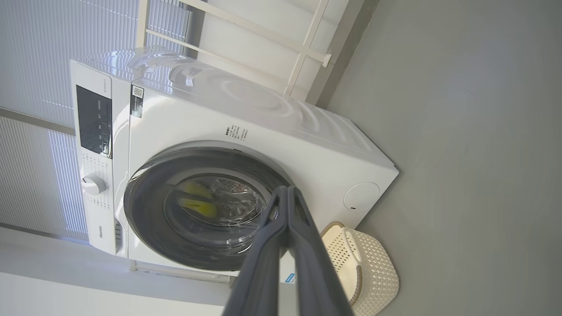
Find the depth of the washing machine door at (145,211). -> The depth of the washing machine door at (145,211) is 20.7 inches.
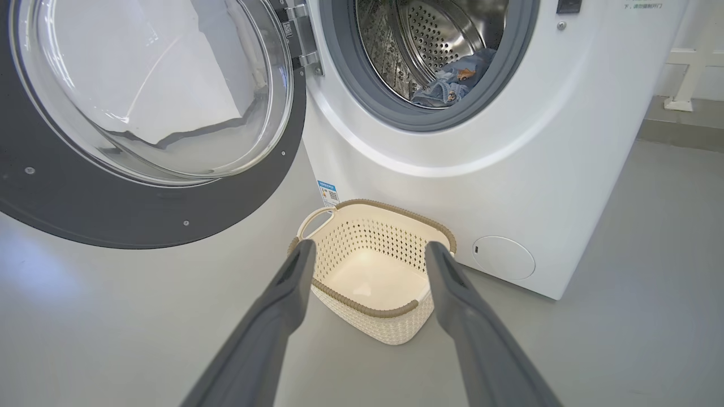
Find the depth of the steel drum at (446,28). -> The depth of the steel drum at (446,28) is 23.1 inches.
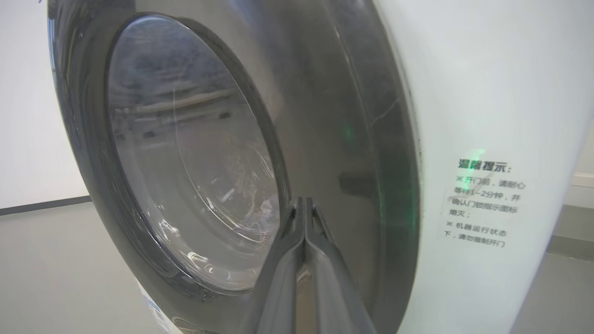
Find the depth of the spot at (54,312). -> The depth of the spot at (54,312) is 21.9 inches.
